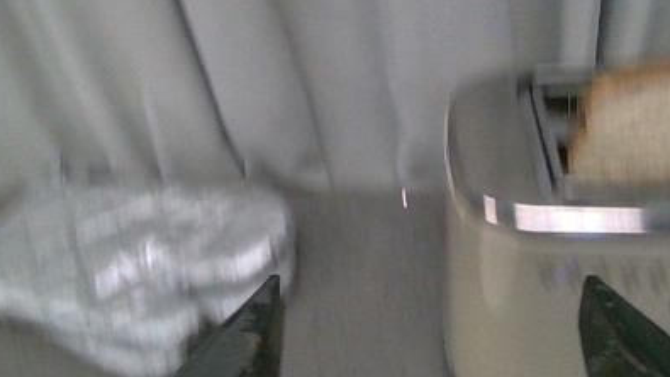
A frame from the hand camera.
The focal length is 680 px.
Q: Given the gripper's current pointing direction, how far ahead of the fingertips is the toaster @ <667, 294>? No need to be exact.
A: About 18 centimeters along the axis.
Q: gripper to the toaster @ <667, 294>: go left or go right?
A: right
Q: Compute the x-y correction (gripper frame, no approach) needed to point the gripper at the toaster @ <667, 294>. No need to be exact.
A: Move 14 centimeters right and 16 centimeters down.
